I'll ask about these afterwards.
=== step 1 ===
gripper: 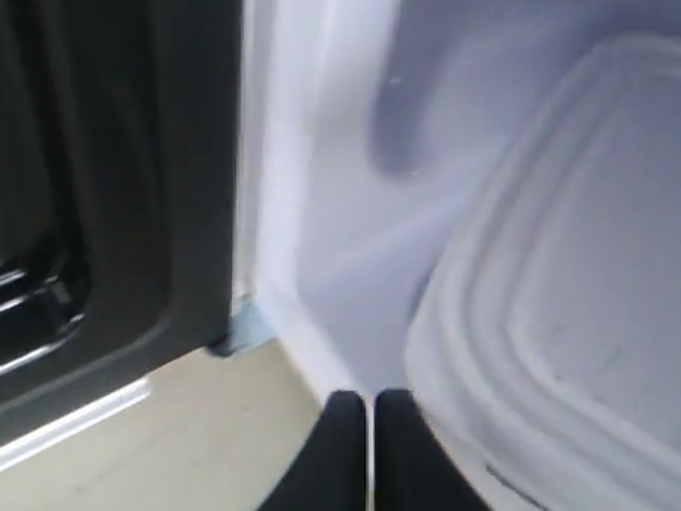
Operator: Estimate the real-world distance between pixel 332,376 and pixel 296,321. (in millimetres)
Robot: 19 millimeters
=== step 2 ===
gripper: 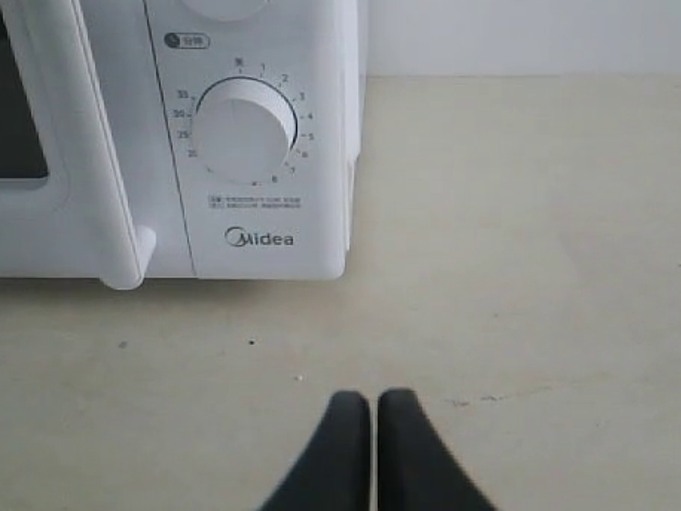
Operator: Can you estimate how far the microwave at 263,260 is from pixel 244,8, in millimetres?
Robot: 134 millimeters
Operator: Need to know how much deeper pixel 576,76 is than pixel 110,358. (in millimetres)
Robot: 262 millimeters
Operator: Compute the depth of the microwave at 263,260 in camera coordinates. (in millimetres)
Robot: 380 millimeters
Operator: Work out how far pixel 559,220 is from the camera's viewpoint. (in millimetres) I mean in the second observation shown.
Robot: 463 millimeters
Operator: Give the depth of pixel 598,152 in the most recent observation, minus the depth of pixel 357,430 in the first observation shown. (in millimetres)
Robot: 433 millimeters
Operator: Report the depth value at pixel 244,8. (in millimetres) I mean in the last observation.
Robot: 291 millimeters
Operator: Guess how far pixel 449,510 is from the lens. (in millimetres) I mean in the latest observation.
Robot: 80 millimeters
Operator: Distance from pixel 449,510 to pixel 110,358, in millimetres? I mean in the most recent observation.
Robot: 326 millimeters
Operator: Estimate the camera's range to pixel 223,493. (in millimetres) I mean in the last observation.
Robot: 311 millimeters
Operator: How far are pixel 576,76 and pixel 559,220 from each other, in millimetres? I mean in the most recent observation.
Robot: 235 millimeters
